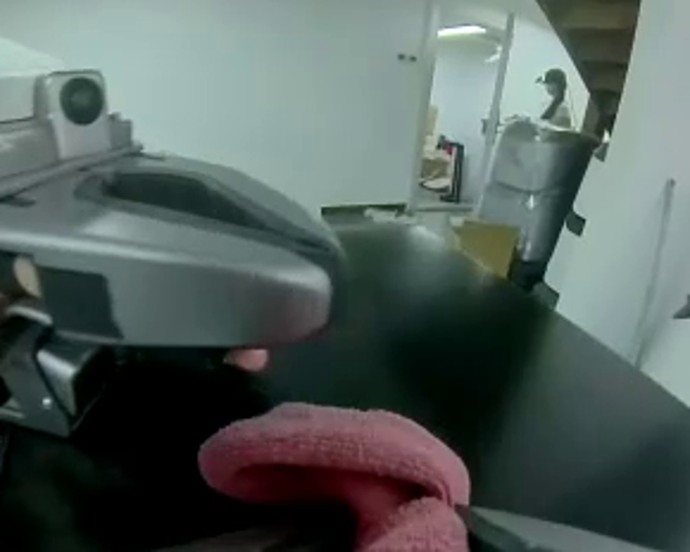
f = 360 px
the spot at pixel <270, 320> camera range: 0.09m
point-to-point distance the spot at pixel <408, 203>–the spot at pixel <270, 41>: 2.01m
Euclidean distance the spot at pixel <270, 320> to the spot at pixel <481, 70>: 4.16m
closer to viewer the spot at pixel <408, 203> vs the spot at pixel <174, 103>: The spot at pixel <174, 103>
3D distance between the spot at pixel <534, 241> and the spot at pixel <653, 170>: 1.39m
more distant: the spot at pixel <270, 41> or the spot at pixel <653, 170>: The spot at pixel <270, 41>
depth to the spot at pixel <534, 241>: 2.12m
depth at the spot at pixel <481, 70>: 3.37m
